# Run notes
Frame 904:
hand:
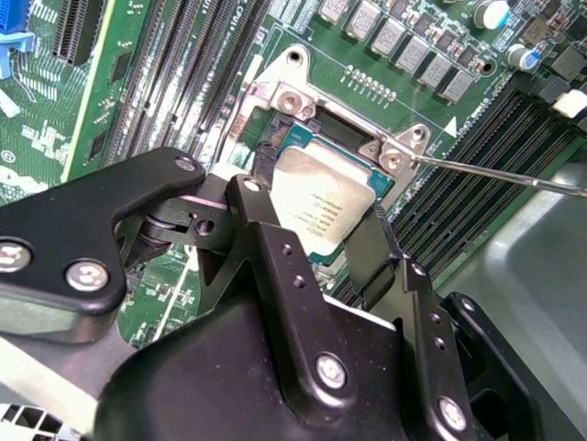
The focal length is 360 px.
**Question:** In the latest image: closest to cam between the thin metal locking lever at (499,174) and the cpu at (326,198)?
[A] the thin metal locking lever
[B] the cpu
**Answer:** [A]

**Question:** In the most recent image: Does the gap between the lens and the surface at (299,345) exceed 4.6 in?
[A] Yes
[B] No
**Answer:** [B]

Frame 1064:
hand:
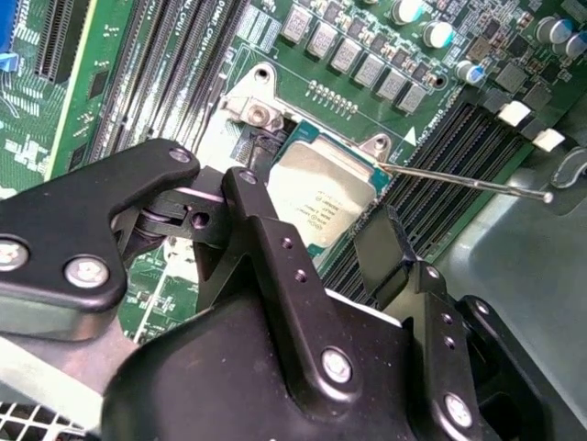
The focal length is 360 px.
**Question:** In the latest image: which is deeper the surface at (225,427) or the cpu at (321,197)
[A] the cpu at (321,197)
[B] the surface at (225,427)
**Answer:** [A]

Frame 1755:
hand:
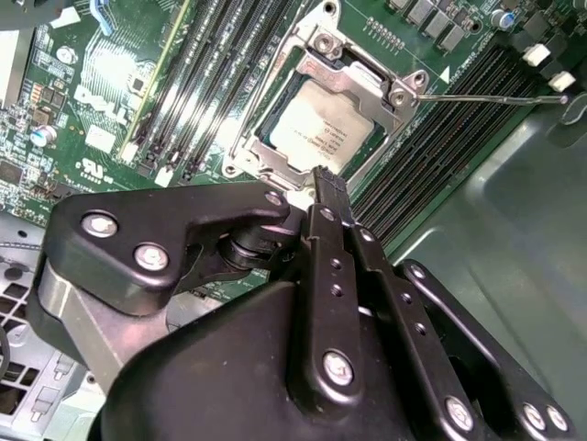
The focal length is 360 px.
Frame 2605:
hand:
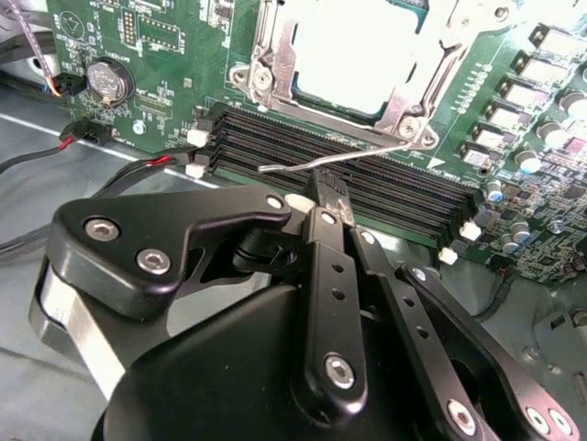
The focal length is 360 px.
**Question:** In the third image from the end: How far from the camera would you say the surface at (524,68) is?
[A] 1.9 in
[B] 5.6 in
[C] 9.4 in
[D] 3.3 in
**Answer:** [B]

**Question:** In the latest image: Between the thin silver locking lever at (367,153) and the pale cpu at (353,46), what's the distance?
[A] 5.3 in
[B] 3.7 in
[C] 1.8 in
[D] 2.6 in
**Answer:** [C]

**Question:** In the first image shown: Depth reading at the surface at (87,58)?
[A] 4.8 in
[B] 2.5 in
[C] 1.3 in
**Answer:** [A]

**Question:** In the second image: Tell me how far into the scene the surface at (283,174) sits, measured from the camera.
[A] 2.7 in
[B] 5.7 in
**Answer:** [B]

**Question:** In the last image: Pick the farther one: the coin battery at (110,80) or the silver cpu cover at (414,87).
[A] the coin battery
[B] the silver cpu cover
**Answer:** [A]

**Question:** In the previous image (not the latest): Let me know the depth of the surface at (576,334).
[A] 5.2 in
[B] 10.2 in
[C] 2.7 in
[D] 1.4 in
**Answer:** [A]

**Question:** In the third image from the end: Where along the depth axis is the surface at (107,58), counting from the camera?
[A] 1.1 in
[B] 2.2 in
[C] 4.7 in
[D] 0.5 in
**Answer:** [C]

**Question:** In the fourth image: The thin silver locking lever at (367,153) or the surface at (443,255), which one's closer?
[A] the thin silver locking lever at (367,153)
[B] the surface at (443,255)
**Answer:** [A]

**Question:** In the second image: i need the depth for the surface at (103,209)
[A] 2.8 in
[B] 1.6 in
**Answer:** [A]

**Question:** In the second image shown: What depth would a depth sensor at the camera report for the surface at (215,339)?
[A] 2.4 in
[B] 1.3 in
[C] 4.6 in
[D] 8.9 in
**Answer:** [A]

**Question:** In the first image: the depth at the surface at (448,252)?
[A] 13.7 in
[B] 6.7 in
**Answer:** [B]

